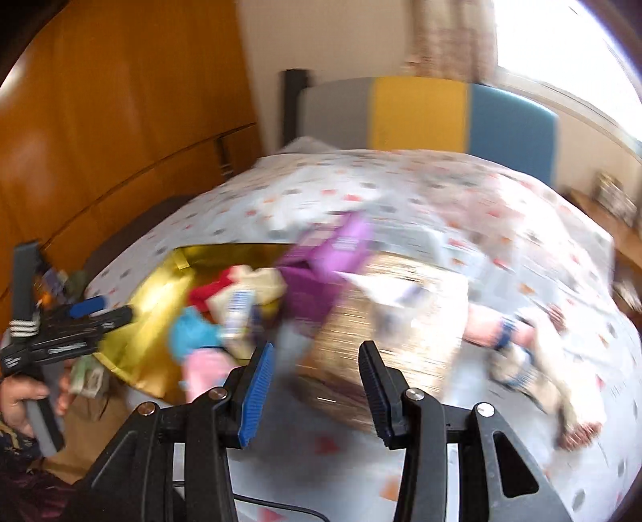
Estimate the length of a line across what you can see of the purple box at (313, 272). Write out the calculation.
True span: about 13.9 cm
Endpoints: (287, 312), (355, 212)
Span in pixels = sqrt((355 - 287)^2 + (312 - 212)^2) = 121 px
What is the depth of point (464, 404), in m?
0.221
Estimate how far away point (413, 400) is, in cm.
7.2
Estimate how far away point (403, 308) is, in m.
0.164
